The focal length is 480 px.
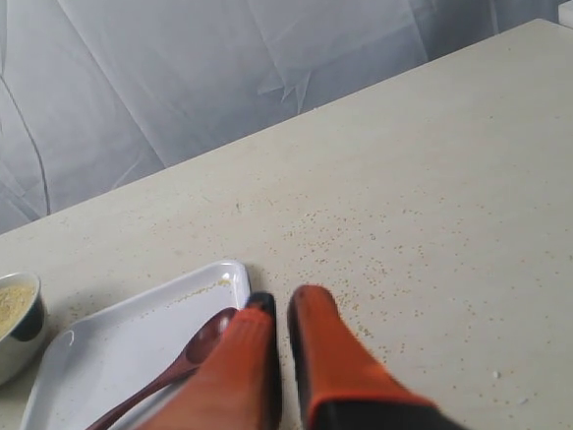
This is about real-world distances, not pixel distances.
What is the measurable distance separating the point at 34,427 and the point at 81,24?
0.503 m

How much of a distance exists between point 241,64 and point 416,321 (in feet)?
1.628

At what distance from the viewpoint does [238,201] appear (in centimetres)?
53.5

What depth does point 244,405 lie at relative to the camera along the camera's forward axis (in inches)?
2.81

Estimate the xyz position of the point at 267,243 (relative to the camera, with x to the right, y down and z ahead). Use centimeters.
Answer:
(-1.7, 2.7, 45.1)

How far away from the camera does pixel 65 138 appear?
0.730m

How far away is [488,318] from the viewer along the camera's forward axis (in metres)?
0.317

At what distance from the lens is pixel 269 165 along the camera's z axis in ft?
1.887

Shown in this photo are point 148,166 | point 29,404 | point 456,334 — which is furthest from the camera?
point 148,166

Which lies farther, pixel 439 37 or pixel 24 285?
pixel 439 37

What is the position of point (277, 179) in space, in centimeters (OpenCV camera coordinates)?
(-1.0, -4.0, 54.3)

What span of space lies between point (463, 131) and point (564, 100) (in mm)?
95

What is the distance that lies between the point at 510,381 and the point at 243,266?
0.226m

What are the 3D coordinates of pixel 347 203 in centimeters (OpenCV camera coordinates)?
(5.8, -1.1, 45.9)

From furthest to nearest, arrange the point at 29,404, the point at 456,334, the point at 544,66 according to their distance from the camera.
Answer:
the point at 544,66 > the point at 29,404 > the point at 456,334

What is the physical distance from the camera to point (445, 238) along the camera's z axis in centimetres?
38.0

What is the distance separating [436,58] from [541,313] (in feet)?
1.629

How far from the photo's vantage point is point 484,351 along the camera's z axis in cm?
30.1

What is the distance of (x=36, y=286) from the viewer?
0.434 m

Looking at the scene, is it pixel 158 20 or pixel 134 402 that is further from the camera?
pixel 158 20

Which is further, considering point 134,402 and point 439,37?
point 439,37

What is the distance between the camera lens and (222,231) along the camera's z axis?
49.7 centimetres

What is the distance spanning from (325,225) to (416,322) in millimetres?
137
